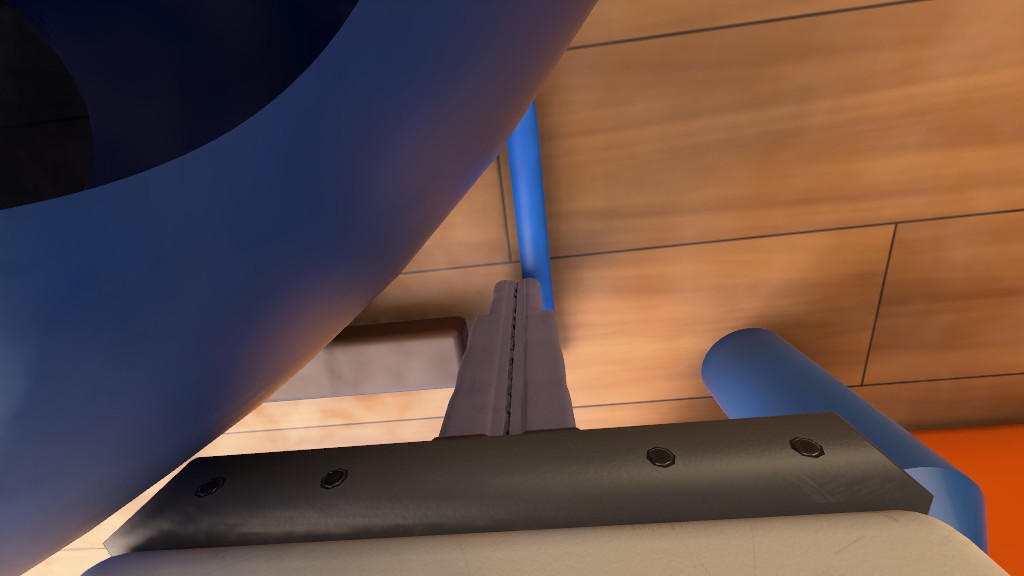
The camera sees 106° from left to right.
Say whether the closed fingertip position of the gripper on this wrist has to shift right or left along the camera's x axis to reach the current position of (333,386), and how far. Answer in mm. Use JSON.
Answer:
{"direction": "left", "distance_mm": 99}

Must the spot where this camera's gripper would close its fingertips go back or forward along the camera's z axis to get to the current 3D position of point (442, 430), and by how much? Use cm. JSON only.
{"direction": "back", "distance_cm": 11.1}

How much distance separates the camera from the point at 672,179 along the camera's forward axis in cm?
20.0

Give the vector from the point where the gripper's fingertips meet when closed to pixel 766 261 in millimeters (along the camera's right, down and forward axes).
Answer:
(136, -21, 5)

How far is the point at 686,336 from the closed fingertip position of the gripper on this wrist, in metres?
0.104

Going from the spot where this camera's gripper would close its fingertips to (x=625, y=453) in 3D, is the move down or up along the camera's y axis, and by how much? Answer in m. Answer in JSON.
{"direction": "down", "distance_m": 0.023}

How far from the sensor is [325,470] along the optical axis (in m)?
0.073

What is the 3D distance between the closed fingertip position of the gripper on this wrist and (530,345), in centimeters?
7.7

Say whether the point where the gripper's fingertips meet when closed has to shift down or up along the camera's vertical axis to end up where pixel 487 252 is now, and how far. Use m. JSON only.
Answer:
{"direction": "up", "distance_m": 0.026}

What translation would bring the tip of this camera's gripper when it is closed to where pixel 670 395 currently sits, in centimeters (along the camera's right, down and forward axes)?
(9.6, 6.1, 3.6)

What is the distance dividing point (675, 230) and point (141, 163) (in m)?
0.279

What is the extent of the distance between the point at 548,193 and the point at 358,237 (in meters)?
0.184

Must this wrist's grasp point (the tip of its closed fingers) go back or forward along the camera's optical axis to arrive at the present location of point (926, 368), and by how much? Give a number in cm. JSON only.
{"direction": "forward", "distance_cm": 2.4}

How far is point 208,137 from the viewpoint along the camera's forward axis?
0.597 feet

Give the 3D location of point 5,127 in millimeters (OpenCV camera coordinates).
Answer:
(-263, -83, 203)

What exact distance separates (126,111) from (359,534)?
0.247 metres

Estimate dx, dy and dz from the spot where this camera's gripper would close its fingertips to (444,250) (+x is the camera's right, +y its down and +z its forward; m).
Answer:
(-0.041, -0.027, 0.009)

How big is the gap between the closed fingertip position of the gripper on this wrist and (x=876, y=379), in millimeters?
224

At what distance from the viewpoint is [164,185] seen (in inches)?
0.60

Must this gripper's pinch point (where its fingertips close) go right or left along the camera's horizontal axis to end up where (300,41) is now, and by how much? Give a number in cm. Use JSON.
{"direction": "left", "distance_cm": 8.2}
